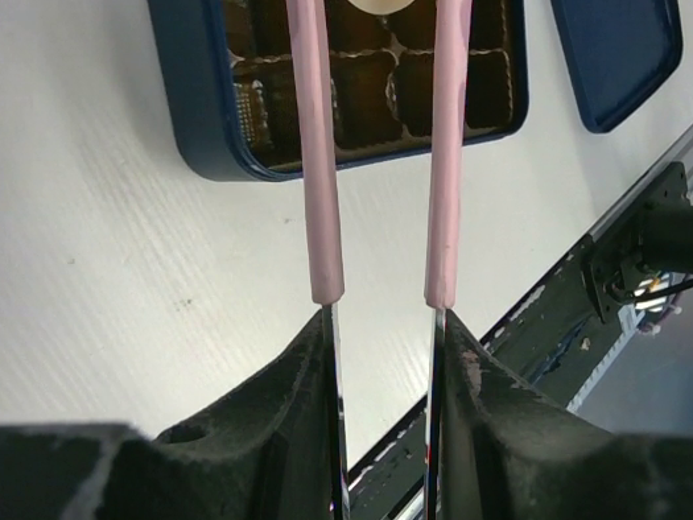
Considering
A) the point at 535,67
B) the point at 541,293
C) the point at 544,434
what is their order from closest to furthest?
the point at 544,434 → the point at 535,67 → the point at 541,293

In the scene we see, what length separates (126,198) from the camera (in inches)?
9.84

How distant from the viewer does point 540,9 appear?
407mm

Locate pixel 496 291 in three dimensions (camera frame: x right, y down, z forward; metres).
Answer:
(0.109, 0.022, 0.407)

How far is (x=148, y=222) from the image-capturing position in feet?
0.84

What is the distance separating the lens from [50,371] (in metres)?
0.24

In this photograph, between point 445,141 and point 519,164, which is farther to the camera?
point 519,164

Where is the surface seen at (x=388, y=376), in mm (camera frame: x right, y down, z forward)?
(26, 71, 351)

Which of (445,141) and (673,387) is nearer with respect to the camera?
(445,141)

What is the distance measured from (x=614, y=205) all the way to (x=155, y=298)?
41.0 centimetres

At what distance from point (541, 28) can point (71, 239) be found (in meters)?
0.35

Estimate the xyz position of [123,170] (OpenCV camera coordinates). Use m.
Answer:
(-0.094, -0.038, 0.248)

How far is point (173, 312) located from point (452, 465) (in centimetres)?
20.1

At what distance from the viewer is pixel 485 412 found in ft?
0.26

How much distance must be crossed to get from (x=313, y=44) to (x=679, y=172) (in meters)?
0.57

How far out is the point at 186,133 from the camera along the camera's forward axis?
245 millimetres

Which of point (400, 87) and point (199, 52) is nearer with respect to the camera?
point (199, 52)

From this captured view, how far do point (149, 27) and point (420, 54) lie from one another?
0.13 m

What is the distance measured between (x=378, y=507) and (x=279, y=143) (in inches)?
9.37

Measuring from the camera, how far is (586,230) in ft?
1.55

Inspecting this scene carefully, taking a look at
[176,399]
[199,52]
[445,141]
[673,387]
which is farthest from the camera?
[673,387]

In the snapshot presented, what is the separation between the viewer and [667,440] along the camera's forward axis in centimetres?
3.3

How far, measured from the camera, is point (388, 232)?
0.34 meters
